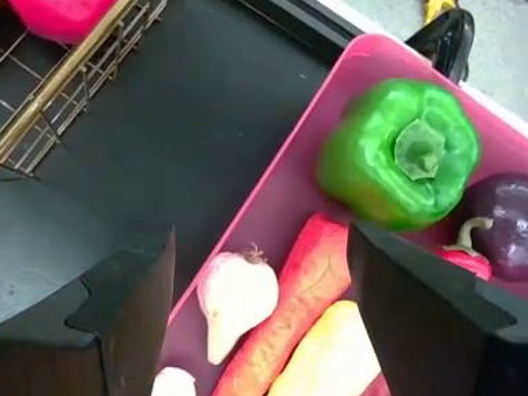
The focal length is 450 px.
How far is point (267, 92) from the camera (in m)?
0.298
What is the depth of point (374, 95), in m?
0.232
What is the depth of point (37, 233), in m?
0.260
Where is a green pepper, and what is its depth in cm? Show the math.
Pixel: (399, 158)
Edge pixels: (344, 116), (462, 191)
Size in pixels = √((462 − 344)² + (191 − 116)²) = 140 px
Real size ≈ 7.0 cm
Depth = focal length × real size / size in pixels = 450 × 7.0 / 140 = 22.5 cm
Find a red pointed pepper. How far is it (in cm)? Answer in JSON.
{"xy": [457, 249], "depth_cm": 24.0}
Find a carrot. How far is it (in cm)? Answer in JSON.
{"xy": [312, 279], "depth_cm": 24.3}
